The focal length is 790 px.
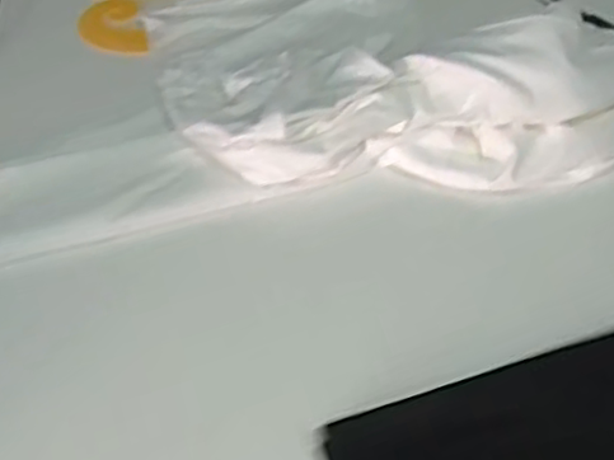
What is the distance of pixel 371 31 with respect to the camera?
3.008ft

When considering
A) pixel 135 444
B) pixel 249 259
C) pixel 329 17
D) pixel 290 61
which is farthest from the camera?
pixel 329 17

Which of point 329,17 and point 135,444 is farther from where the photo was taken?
point 329,17

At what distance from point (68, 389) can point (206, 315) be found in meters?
0.141

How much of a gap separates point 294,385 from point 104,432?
0.171 meters

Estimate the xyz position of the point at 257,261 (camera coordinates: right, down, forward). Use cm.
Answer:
(-4.9, 3.0, 77.3)

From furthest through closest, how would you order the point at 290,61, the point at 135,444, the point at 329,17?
the point at 329,17
the point at 290,61
the point at 135,444

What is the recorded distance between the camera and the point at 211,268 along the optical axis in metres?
0.774

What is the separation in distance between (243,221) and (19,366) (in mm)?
253

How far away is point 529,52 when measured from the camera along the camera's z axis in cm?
80.0

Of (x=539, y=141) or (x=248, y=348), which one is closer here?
(x=248, y=348)

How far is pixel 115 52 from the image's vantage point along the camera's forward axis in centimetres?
100.3

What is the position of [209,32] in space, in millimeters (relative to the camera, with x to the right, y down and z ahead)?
(-124, -250, 992)

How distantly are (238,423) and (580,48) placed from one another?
1.621 feet

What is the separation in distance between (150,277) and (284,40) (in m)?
0.380

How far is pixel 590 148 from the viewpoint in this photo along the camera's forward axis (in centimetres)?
81.6

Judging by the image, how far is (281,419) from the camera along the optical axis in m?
0.671

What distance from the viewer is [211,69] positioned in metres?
0.907

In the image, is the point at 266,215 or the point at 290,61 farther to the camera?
the point at 290,61

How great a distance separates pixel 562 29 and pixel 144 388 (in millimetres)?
538

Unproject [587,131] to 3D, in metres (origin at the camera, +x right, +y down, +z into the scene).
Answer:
(0.283, -0.100, 0.813)

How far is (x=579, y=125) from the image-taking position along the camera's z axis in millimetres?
815

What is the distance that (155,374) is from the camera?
2.348 ft
